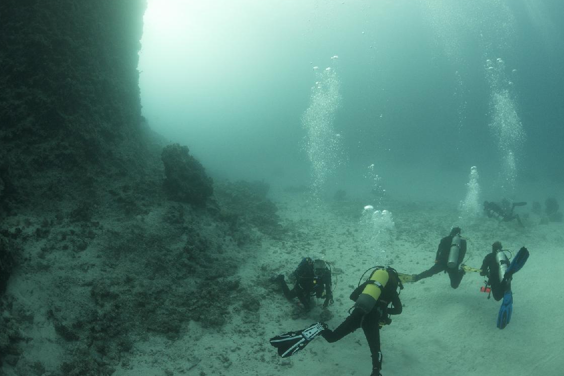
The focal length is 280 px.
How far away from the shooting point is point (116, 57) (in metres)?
10.4

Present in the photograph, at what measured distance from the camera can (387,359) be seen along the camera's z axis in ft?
19.6

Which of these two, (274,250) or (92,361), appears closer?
(92,361)

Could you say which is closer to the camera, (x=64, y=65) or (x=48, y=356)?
(x=48, y=356)

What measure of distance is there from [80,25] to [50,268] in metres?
6.95

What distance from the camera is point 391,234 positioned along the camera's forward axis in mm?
14010

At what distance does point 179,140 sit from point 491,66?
3330 inches

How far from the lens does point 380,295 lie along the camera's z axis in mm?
5237

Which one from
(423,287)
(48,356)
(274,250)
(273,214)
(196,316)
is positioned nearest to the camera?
(48,356)

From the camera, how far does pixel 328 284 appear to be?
6.89 metres

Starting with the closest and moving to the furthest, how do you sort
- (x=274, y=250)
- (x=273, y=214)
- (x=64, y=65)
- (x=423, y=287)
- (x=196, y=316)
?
1. (x=196, y=316)
2. (x=64, y=65)
3. (x=423, y=287)
4. (x=274, y=250)
5. (x=273, y=214)

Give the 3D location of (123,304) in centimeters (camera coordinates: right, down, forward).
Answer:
(-321, 236, 568)

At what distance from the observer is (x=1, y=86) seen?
21.0 feet

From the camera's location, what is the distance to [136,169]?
9.29 metres

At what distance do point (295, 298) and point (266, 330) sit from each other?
4.87ft

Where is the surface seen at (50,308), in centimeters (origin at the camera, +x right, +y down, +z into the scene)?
(-402, 210, 484)

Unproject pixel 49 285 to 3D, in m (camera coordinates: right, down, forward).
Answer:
(-4.30, 1.81, 5.16)

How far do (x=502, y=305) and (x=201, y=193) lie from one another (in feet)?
28.5

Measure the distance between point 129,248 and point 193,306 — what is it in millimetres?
2129

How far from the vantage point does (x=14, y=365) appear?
12.6 ft

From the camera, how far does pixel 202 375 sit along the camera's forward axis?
491cm

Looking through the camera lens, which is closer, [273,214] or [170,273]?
[170,273]

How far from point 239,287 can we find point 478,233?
43.0ft
